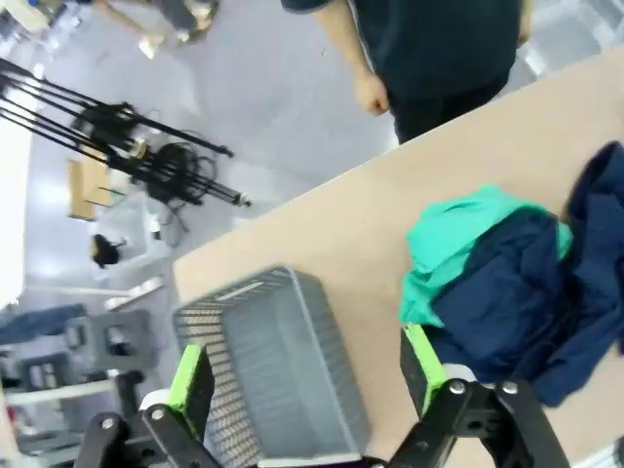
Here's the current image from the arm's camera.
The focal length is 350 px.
The distance between the lens and point [48, 192] is 2.58 meters.
Measured from the camera, point [544, 257] is 0.38 meters away.
The photo places point [292, 20] at a depth of 1.73 meters.
Point [334, 266] is at a depth of 0.55 meters.
Between point [418, 25] and point [71, 179], the lens is nearest to point [418, 25].
Point [119, 232] appears at a camera distance of 1.98 meters.
The actual distance between point [418, 25] and point [544, 257] is close to 0.40 meters.
